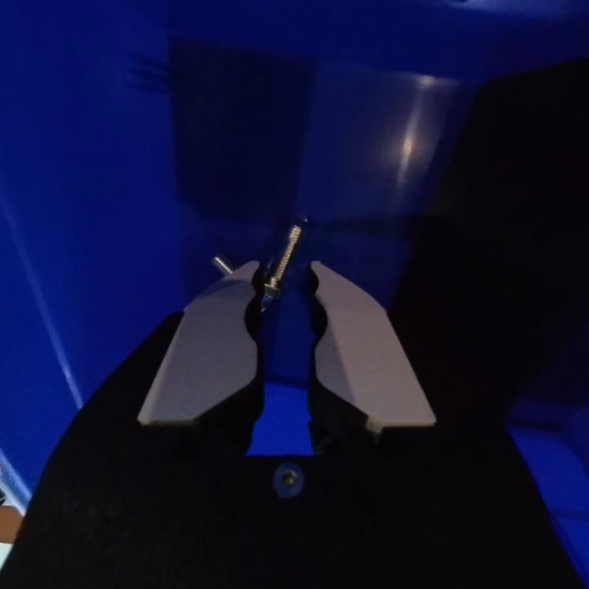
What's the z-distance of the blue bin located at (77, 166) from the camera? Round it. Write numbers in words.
eight centimetres
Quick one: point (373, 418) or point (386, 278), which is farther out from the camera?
point (386, 278)
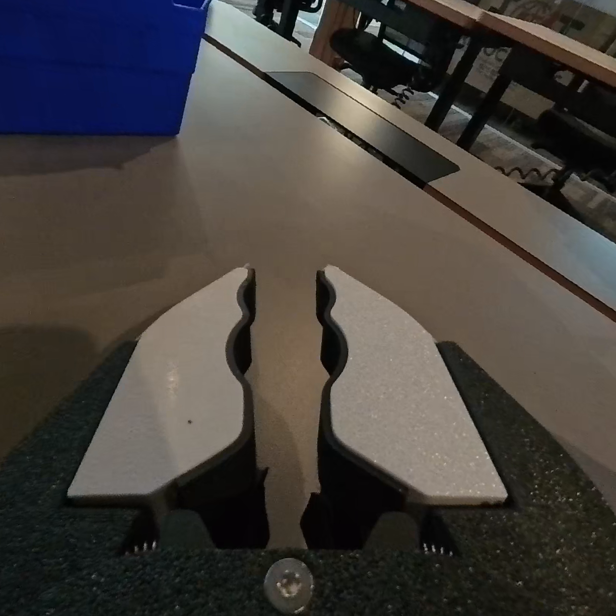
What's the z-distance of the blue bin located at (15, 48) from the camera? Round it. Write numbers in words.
twenty-two centimetres
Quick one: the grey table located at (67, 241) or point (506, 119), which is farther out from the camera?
point (506, 119)
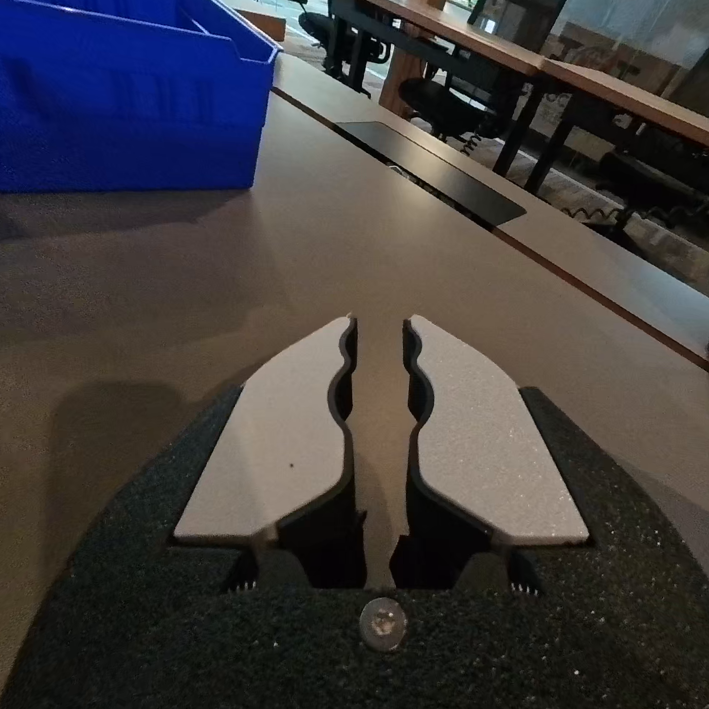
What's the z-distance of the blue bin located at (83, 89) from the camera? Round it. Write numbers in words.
twenty-three centimetres
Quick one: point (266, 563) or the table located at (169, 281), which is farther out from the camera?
the table located at (169, 281)
